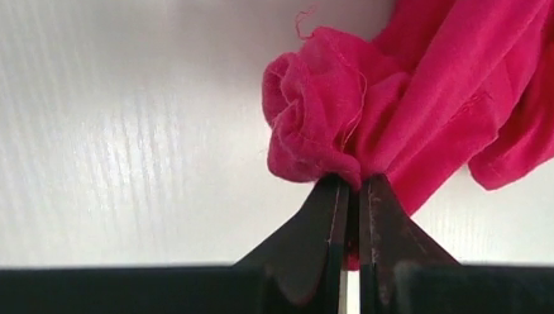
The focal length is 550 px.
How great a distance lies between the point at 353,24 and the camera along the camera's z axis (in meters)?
0.224

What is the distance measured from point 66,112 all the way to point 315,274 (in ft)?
0.472

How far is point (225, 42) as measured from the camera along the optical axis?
20.8 cm

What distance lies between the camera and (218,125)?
0.220 m

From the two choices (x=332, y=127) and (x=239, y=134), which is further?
(x=239, y=134)

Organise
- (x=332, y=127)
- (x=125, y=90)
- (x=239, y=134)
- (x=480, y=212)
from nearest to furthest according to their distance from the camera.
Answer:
(x=332, y=127), (x=125, y=90), (x=239, y=134), (x=480, y=212)

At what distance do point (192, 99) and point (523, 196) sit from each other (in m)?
0.209

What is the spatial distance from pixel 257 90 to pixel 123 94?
5.0 centimetres

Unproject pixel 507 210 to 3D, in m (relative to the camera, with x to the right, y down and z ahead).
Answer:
(0.136, 0.032, 0.310)

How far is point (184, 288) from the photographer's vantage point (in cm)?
3.6

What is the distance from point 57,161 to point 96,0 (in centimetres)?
5.8

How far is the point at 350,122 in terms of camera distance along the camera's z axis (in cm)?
13.8

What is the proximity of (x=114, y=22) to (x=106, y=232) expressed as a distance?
8.0cm

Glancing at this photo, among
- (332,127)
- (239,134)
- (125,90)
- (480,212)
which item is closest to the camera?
(332,127)

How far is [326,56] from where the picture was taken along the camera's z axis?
14.2cm

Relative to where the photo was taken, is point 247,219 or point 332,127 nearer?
point 332,127

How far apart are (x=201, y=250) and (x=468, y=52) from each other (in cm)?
13.7

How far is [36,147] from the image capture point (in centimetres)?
19.9

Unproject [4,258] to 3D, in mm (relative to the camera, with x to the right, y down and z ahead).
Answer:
(-94, 35, 209)

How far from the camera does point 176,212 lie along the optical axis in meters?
0.228

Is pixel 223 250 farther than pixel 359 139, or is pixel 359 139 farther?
pixel 223 250

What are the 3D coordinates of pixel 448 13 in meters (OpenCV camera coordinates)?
(0.058, -0.049, 0.177)

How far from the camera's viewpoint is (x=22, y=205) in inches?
8.07
